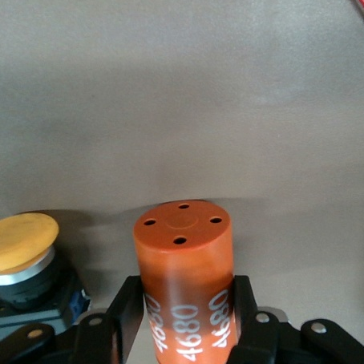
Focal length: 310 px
Vertical gripper aim correction toward the orange cylinder @ column 185, row 278 (wrist cam): Up.
delta to the yellow button @ column 12, row 252 (gripper frame): 0.072 metres left / 0.032 metres up / 0.031 metres back.
